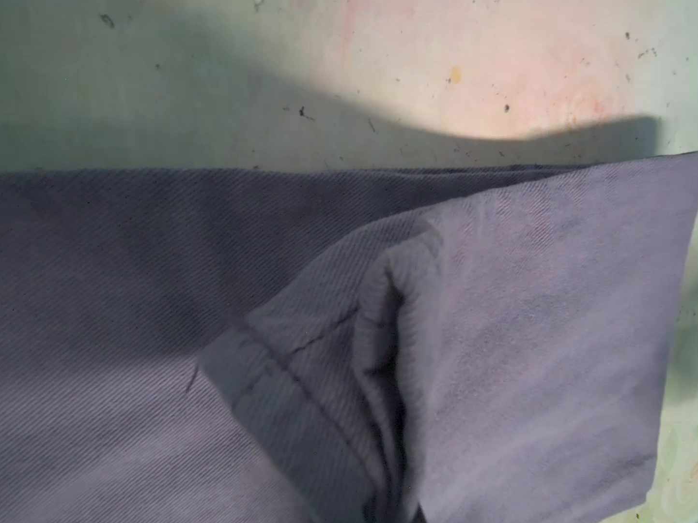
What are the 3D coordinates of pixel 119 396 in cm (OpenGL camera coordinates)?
(-7.7, -4.3, -11.6)

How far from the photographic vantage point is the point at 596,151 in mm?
176

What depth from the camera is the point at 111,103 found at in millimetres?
110

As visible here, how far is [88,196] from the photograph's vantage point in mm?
108

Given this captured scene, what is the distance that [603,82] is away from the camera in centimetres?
17.1

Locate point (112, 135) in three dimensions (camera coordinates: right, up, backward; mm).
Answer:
(-73, 37, -112)

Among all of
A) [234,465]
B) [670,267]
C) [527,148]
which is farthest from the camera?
[670,267]

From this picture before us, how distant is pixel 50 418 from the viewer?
0.111 m

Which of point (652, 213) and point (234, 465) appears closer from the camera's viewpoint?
point (234, 465)

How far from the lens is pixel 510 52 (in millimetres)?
150

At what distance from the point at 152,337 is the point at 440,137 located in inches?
5.33

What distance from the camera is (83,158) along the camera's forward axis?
110mm

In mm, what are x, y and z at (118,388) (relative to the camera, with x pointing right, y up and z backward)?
(-77, -41, -116)

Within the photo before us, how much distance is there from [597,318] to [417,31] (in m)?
0.167

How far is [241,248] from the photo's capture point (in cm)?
12.3

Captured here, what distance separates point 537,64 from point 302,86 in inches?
4.60

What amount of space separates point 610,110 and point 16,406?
11.26 inches

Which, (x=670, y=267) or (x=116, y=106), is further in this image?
(x=670, y=267)

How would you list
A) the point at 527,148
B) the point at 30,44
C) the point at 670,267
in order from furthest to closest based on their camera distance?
the point at 670,267
the point at 527,148
the point at 30,44

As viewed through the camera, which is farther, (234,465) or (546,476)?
(546,476)

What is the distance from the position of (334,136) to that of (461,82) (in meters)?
0.064

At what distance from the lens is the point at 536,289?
0.152m

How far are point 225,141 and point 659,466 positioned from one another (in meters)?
0.414
